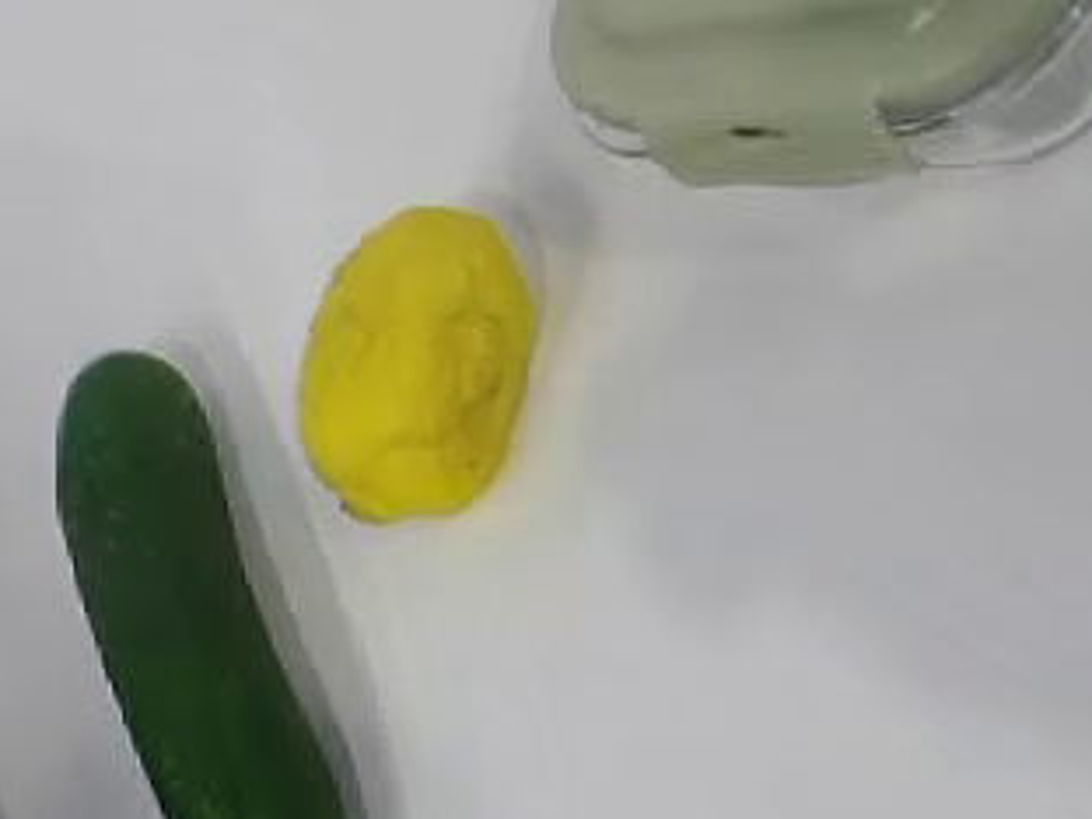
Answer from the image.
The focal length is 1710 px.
width (the bumpy yellow lemon at (425, 330)) = 5 centimetres
the bumpy yellow lemon at (425, 330) len = 7 centimetres
